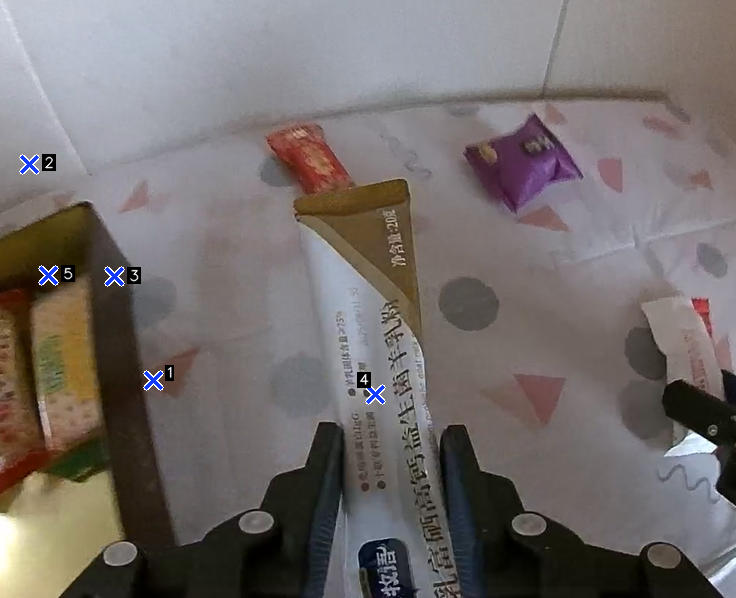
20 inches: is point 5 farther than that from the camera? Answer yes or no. no
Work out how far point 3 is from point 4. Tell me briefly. approx 6.3 inches
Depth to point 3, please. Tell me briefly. That's 8.0 inches.
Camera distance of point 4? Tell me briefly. About 4.8 inches from the camera.
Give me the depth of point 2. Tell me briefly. 10.7 inches or so.
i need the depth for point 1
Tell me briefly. Around 7.9 inches.
